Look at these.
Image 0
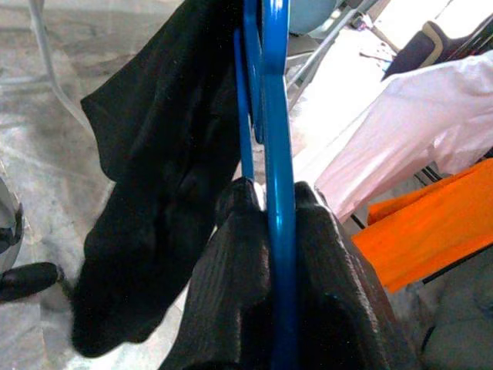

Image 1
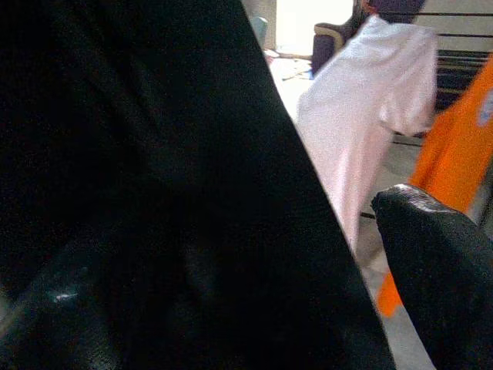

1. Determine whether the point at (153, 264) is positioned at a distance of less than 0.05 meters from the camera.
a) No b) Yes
a
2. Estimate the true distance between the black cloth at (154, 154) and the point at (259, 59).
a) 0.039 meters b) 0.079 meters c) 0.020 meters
a
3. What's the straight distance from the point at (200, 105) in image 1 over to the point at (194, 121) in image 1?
0.005 meters
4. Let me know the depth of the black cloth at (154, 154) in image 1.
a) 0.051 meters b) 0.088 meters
b
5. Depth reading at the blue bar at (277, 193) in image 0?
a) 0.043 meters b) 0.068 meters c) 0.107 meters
b
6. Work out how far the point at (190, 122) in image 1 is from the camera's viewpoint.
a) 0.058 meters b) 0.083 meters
b
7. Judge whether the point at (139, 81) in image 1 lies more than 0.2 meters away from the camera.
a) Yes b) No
b
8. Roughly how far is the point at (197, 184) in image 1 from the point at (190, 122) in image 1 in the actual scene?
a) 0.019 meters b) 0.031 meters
a
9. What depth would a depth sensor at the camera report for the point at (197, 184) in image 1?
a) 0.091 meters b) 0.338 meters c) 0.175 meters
a
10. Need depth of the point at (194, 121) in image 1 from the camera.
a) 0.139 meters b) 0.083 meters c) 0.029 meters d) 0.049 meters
b
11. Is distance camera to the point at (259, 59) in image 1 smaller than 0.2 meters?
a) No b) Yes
b
